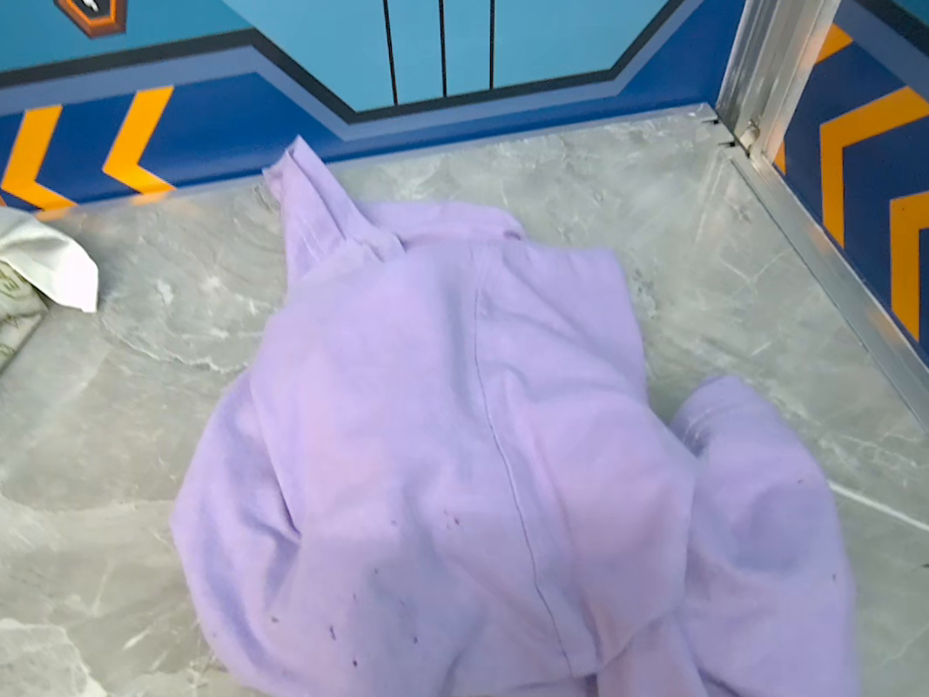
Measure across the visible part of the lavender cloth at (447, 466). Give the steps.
Physical size: about 24.5 cm
Edge pixels: (220, 404), (852, 577)
Size in pixels = sqrt((852 - 220)^2 + (577 - 404)^2) = 655 px
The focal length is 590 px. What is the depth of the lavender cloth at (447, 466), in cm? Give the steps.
Depth = focal length * physical size / size in pixels = 590 * 24.5 / 655 = 22.1 cm
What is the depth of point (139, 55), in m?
0.405
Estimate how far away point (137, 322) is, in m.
0.364
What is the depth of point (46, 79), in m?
0.411
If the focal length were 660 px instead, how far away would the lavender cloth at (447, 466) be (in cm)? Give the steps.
Depth = focal length * physical size / size in pixels = 660 * 24.5 / 655 = 24.7 cm
